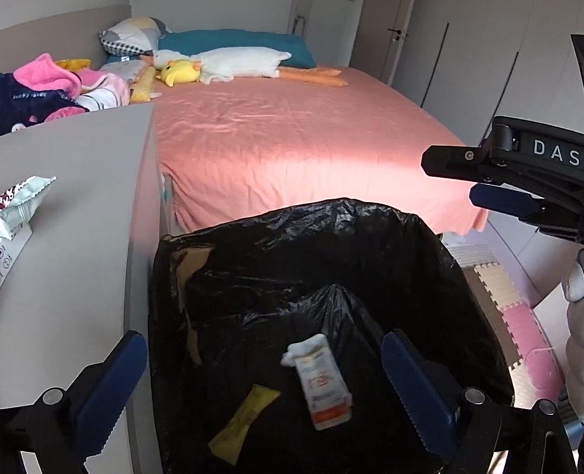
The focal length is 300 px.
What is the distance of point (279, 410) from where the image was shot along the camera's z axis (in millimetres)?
370

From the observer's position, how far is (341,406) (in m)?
0.373

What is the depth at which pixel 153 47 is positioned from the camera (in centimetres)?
137.4

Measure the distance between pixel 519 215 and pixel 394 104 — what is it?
1604 mm

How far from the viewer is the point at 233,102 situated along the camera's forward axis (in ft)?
3.745

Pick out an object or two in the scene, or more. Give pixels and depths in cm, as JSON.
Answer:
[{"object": "silver wrapper", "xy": [14, 206], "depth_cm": 13.0}, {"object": "yellow wrapper", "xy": [243, 425], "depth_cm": 34.0}, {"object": "black bag", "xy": [360, 222], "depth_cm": 41.5}, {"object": "pink sheet", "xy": [289, 136], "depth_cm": 98.5}]

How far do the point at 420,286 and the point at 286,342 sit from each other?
9.03 inches

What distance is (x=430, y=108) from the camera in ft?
7.186

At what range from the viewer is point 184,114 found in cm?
99.6

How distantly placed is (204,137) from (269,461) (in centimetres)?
88.5

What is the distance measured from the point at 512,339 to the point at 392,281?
1.253 m

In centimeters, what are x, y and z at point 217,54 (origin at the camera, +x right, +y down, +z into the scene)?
(-37.8, -100.5, 135.0)

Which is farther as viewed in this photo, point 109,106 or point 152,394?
point 109,106

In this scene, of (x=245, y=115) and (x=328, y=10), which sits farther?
(x=328, y=10)

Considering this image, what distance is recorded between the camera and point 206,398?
369 millimetres

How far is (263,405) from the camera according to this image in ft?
1.221

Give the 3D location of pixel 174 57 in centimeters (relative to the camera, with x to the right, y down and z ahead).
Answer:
(-60.6, -99.6, 130.3)

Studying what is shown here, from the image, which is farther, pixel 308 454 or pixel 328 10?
pixel 328 10
